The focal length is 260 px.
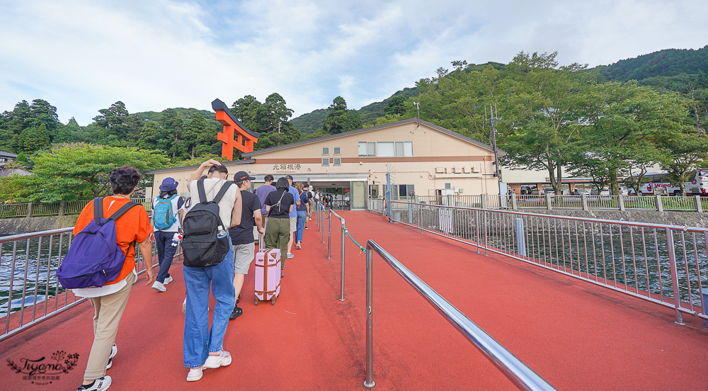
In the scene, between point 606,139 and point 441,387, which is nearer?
point 441,387

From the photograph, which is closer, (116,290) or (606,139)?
(116,290)

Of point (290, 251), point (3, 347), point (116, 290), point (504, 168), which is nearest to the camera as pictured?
point (116, 290)

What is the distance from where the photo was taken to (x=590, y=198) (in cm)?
1772

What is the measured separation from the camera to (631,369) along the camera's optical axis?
2.21 meters

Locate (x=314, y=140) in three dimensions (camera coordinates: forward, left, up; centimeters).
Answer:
(2309, 352, 492)

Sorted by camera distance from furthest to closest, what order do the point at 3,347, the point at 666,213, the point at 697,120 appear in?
1. the point at 697,120
2. the point at 666,213
3. the point at 3,347

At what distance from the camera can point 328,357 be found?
2.44 m

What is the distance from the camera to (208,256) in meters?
2.04

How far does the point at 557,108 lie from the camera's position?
26.6 m

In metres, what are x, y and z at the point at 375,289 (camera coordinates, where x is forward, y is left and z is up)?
(4.12, -0.35, -1.50)

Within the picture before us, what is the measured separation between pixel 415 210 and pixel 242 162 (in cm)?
1744

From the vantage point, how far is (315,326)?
119 inches

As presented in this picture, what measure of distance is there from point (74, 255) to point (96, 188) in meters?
28.7

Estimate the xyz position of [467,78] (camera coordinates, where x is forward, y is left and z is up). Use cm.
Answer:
(3444, -1518, 1556)

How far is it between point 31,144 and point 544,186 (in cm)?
8551

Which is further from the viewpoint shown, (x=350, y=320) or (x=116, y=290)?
(x=350, y=320)

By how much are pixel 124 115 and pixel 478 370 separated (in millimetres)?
74989

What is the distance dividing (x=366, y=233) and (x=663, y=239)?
67.6 feet

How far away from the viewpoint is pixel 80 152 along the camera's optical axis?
20891mm

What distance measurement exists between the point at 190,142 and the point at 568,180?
6433 cm

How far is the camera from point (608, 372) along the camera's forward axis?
2178mm

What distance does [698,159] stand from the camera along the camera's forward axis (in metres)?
21.6
